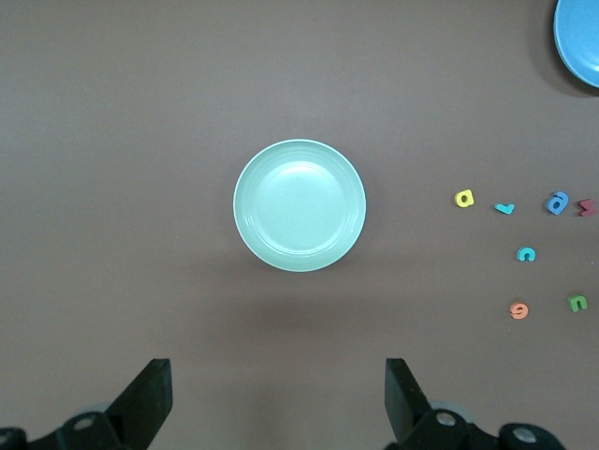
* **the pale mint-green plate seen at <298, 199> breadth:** 19.6 centimetres
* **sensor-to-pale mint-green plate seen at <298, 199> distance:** 55.4 centimetres
